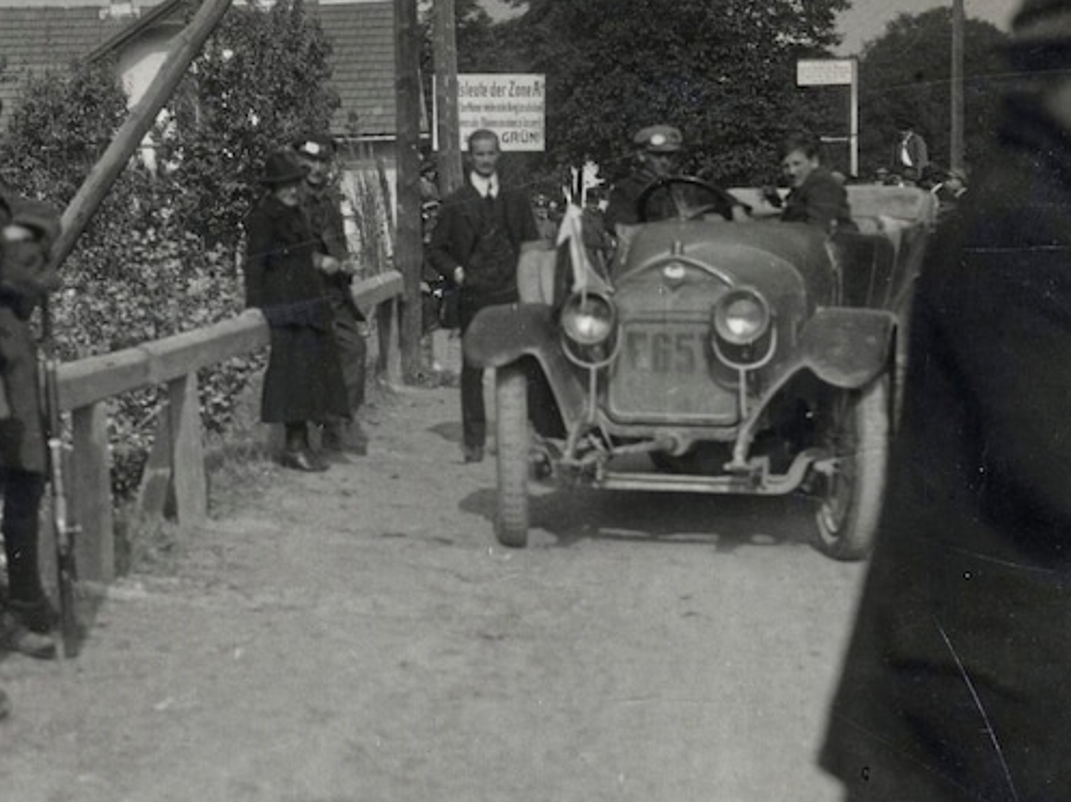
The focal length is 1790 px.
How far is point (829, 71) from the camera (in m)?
9.328
